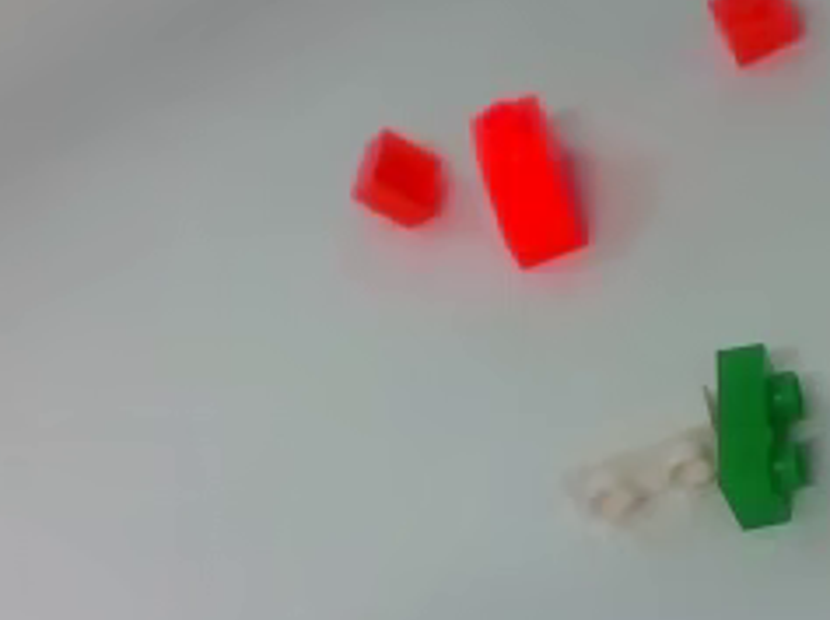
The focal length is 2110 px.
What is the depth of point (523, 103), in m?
0.455
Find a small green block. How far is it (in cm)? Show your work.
Position in the image: (761, 460)
Edge pixels: (755, 344), (766, 523)
Size in the image = sqrt((766 - 755)**2 + (523 - 344)**2) = 179 px
Real size ~ 3.4 cm
Distance from the camera = focal length * real size / size in the image = 2110 * 3.4 / 179 = 40.1 cm
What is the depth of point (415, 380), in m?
0.443
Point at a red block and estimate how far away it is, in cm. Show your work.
Position in the image: (527, 180)
Edge pixels: (500, 102), (555, 257)
Size in the image = sqrt((555 - 500)**2 + (257 - 102)**2) = 164 px
Real size ~ 3.7 cm
Distance from the camera = focal length * real size / size in the image = 2110 * 3.7 / 164 = 47.6 cm
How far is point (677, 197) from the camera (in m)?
0.446
